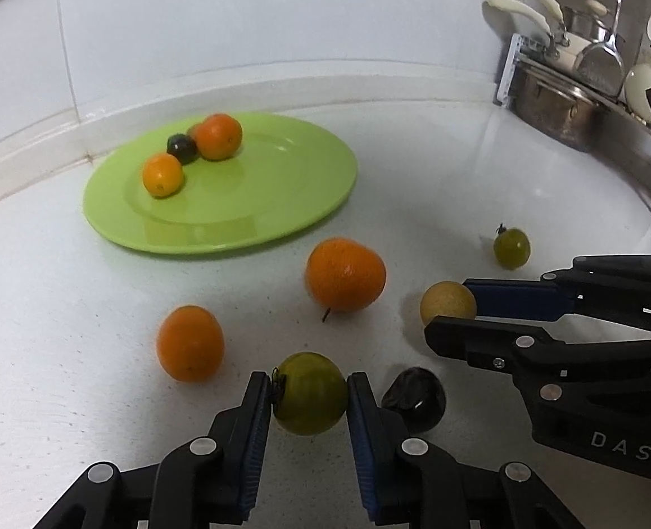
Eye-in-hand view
- Please compute the straight-line distance between the spot at <131, 496> and the spot at <162, 81>. Measure in m.
- 0.385 meters
- What depth does the camera see the spot at <219, 122> at? Measure in m.
- 0.263 meters
- Need the closer of the spot at <131, 496> and the spot at <212, 98> to the camera.
- The spot at <131, 496>
- Range to the spot at <371, 52>? Measure in m.
- 0.423 meters
